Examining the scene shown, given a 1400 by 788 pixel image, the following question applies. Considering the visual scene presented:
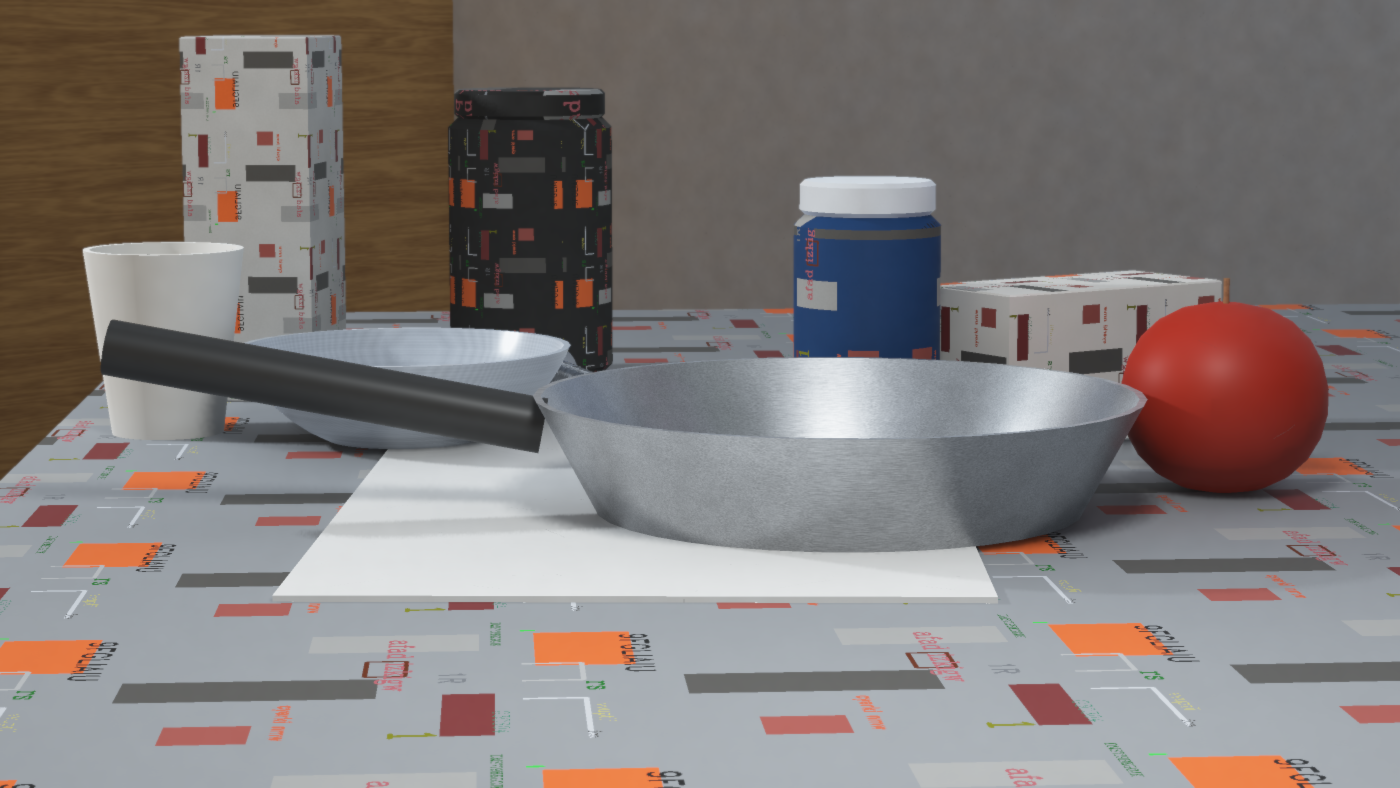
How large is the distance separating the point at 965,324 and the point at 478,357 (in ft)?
0.791

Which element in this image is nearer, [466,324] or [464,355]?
[464,355]

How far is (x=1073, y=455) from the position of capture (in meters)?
1.051

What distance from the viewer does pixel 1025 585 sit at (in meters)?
0.989

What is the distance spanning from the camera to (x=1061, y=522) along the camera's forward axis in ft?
3.540

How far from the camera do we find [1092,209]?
14.976ft

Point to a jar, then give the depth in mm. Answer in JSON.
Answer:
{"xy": [533, 216], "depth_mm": 1490}

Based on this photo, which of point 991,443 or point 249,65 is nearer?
point 991,443

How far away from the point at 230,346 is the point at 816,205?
285mm

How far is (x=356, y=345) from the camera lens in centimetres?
137.3

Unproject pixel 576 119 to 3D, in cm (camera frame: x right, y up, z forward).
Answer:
(-6.5, 14.4, 149.8)

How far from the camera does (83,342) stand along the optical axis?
4821mm

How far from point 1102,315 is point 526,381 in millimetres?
261

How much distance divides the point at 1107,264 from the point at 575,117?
3.143 m

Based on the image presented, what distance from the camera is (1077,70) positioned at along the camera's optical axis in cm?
455.6

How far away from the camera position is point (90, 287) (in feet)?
4.343

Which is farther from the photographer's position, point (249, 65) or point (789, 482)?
point (249, 65)

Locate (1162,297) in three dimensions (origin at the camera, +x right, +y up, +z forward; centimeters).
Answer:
(21.1, 4.4, 130.9)

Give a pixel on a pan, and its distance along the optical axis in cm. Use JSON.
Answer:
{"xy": [726, 469], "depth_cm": 102.6}
